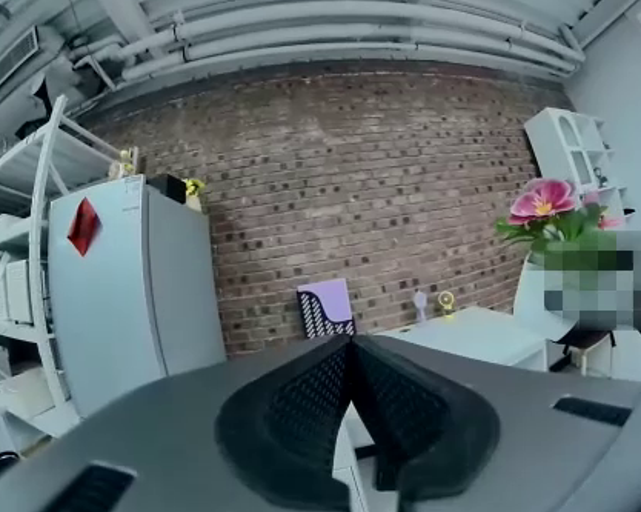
camera proximity pixel 378,403 vs pixel 248,211 = Pixel 378,403
pixel 331,234 observed depth = 4.2 feet
distance between pixel 294,76 and pixel 461,79 = 4.4 feet
pixel 506,102 camera distance = 4.3 feet
distance pixel 506,102 to pixel 331,234 = 6.3 feet
